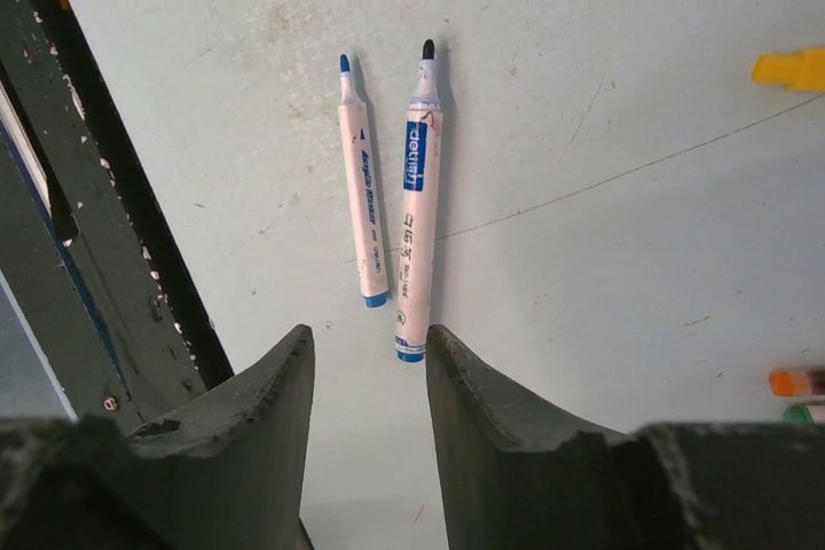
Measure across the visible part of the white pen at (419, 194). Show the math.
True size ≈ 13.7 cm
Endpoints: (410, 361), (429, 40)
Size in pixels = √((429 − 410)² + (361 − 40)²) = 322 px
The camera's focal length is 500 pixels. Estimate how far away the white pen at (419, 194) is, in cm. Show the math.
Distance from the camera = focal length × true size ÷ size in pixels = 500 × 13.7 ÷ 322 = 21.3 cm
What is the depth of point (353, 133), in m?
0.212
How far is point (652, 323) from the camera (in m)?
0.204
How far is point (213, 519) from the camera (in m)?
0.060
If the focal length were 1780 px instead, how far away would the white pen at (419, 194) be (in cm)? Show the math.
Distance from the camera = focal length × true size ÷ size in pixels = 1780 × 13.7 ÷ 322 = 75.7 cm
